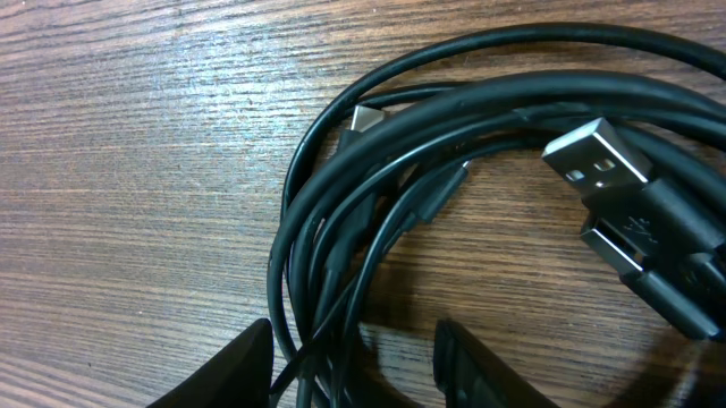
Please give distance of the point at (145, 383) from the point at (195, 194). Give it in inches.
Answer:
3.1 inches
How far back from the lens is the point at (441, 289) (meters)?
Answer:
0.096 meters
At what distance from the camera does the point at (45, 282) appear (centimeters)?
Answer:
14.5 centimeters
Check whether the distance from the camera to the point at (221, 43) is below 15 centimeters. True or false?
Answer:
true
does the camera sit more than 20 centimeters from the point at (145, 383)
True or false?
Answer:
false
